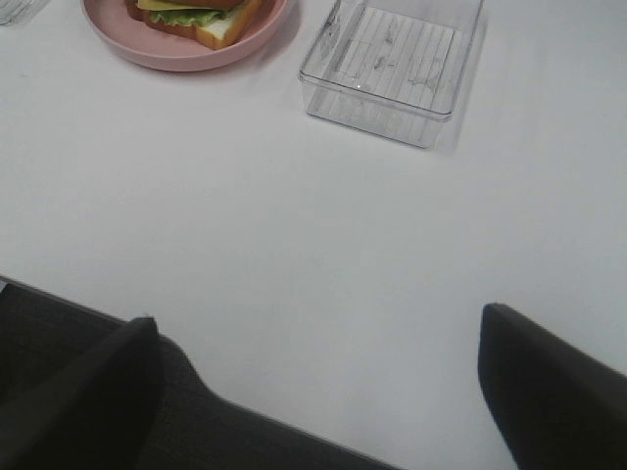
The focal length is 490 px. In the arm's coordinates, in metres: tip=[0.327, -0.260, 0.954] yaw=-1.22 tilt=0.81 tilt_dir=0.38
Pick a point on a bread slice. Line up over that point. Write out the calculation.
Bread slice: pixel (220, 33)
Going straight down, the gripper lands at: (315, 411)
Error right in the image ≈ -0.087 m
Error up in the image ≈ 0.328 m
Image right, in the arm's axes = (cos(yaw), sin(yaw)) = (cos(-1.22), sin(-1.22)) = (0.344, -0.939)
Image up, in the arm's axes = (-sin(yaw), cos(yaw)) = (0.939, 0.344)
Move = error right × image right + error up × image up = -0.087 × (0.344, -0.939) + 0.328 × (0.939, 0.344) = (0.278, 0.195) m
Target = tip + move = (0.327, -0.260) + (0.278, 0.195) = (0.605, -0.065) m
Length of the move = √(0.278² + 0.195²) = 0.340 m
Lined up before the move (within 0.02 m)? 0.340 ≥ 0.02, so no
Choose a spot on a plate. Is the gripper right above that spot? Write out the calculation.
Plate: pixel (151, 48)
Going straight down, the gripper lands at: (315, 411)
Error right in the image ≈ -0.152 m
Error up in the image ≈ 0.318 m
Image right, in the arm's axes = (cos(yaw), sin(yaw)) = (cos(-1.22), sin(-1.22)) = (0.344, -0.939)
Image up, in the arm's axes = (-sin(yaw), cos(yaw)) = (0.939, 0.344)
Move = error right × image right + error up × image up = -0.152 × (0.344, -0.939) + 0.318 × (0.939, 0.344) = (0.246, 0.252) m
Target = tip + move = (0.327, -0.260) + (0.246, 0.252) = (0.573, -0.008) m
Length of the move = √(0.246² + 0.252²) = 0.352 m
Lined up (within 0.02 m)? 0.352 ≥ 0.02, so no
